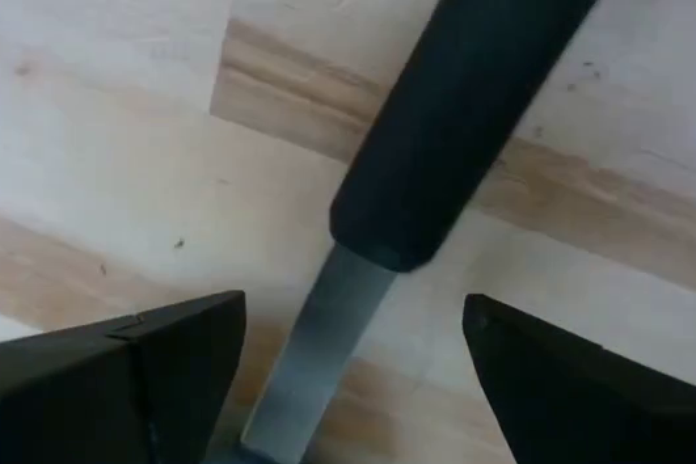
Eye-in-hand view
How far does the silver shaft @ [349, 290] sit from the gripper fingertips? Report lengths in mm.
6
